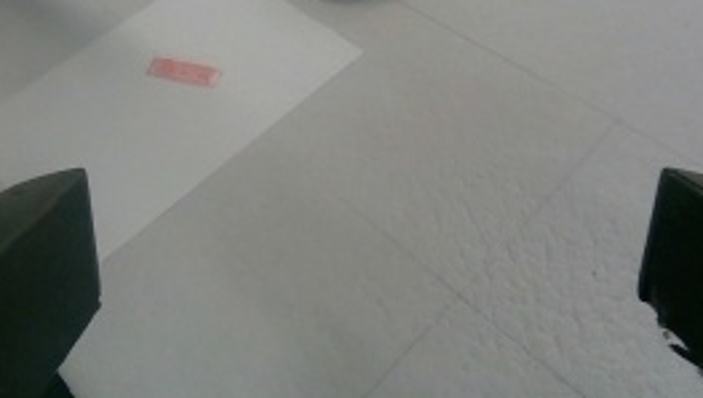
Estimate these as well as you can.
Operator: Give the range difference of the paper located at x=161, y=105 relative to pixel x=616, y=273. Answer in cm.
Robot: 5.2 centimetres
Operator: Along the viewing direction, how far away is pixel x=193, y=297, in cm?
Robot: 19.7 centimetres
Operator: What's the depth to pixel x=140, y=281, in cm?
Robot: 20.2 centimetres
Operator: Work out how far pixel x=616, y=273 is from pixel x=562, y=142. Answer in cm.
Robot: 5.1 centimetres
